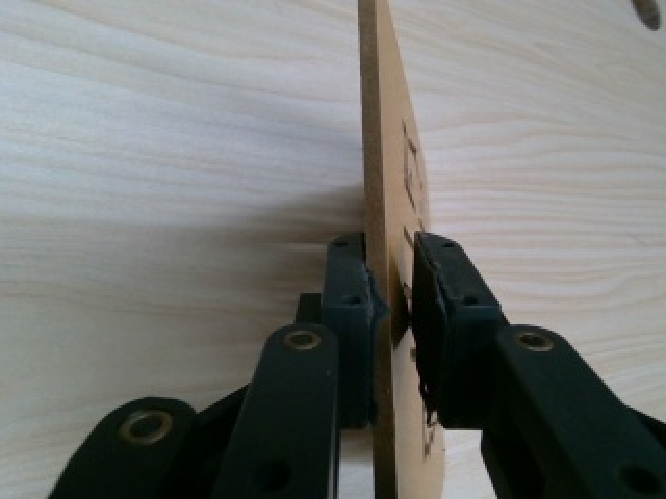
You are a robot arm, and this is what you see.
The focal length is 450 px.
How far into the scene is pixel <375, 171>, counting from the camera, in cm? About 8.9 cm.
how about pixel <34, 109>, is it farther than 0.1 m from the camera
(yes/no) Yes
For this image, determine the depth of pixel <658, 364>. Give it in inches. Close to 11.7 in.
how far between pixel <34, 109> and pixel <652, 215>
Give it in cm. I'd say 38.8 cm.
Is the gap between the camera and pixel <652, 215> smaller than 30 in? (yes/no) Yes
